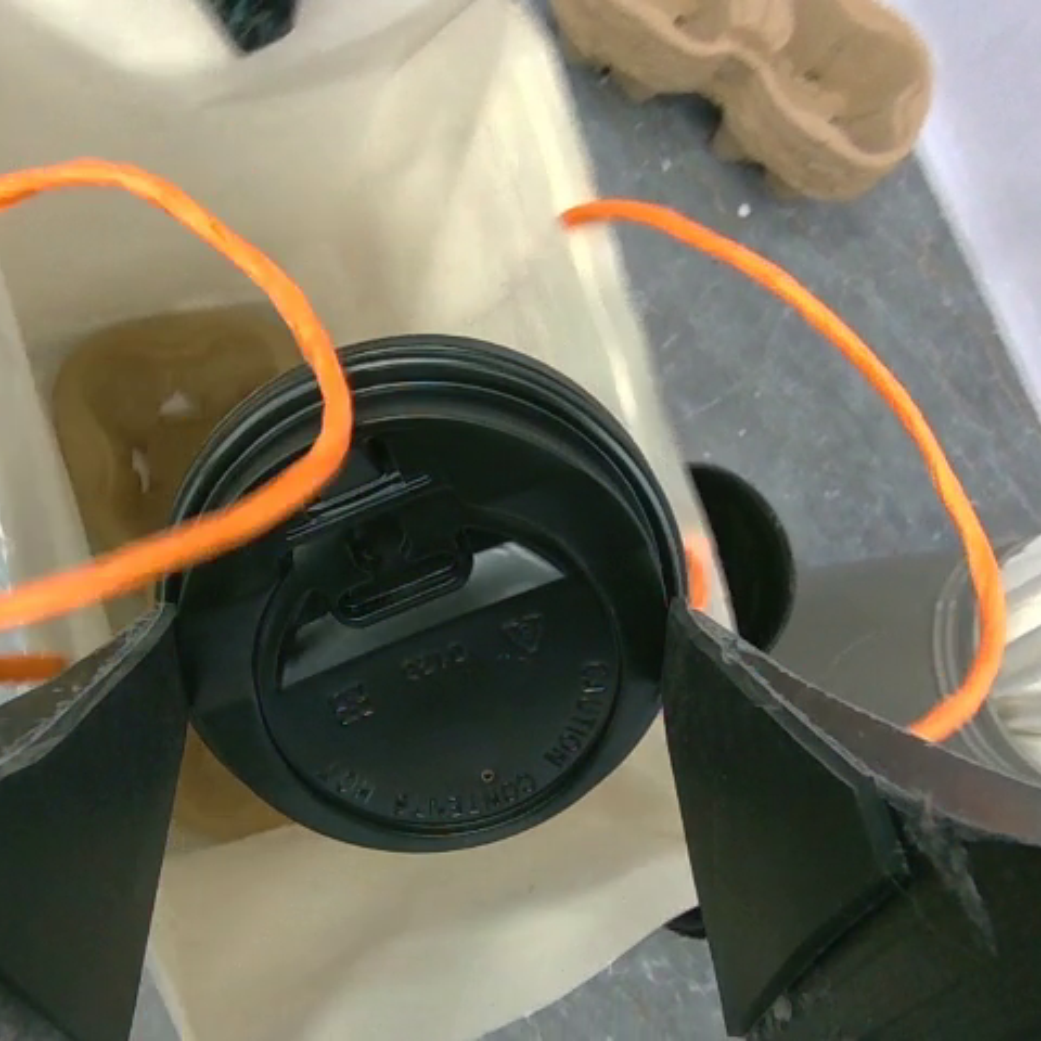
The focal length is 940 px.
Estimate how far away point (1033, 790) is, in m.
0.078
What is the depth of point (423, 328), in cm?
27.9
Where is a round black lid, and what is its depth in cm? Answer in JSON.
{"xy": [426, 634], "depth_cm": 14.4}
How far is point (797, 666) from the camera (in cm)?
46.0
